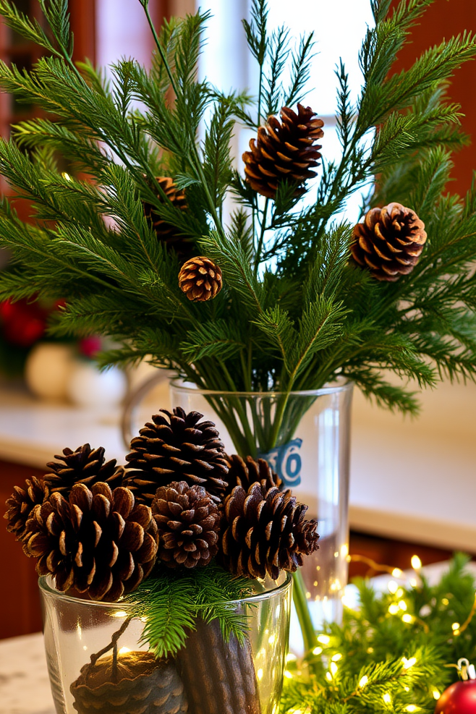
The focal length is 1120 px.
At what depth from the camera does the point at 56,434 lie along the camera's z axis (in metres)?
2.70

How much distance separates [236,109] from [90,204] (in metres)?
0.14

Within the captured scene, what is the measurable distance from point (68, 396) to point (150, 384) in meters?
1.30

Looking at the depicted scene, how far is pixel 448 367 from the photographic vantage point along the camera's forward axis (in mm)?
895

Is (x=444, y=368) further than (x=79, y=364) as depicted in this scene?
No

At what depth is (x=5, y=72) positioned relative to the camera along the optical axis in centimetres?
77

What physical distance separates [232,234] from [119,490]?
226 mm

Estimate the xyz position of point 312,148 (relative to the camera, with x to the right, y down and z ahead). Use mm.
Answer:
(52, -145, 783)

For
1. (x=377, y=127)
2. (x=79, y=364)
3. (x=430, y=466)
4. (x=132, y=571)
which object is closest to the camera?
(x=132, y=571)

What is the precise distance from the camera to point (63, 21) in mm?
763

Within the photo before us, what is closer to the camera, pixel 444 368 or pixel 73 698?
pixel 73 698

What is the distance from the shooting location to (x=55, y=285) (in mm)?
837

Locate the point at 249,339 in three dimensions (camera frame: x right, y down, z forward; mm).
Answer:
(9, -12, 807)

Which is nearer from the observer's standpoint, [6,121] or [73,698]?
[73,698]

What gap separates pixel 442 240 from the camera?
0.81 m

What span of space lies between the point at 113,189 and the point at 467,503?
1.31 m

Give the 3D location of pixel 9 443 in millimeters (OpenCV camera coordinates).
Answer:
(-529, 200, 2614)

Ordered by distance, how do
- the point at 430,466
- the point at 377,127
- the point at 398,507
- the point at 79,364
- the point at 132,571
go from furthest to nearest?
1. the point at 79,364
2. the point at 430,466
3. the point at 398,507
4. the point at 377,127
5. the point at 132,571

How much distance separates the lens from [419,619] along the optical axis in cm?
96

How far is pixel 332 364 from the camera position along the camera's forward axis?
0.82 metres

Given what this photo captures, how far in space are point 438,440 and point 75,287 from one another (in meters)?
1.91

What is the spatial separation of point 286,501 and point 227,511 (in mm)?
37

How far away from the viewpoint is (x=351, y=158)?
81 cm
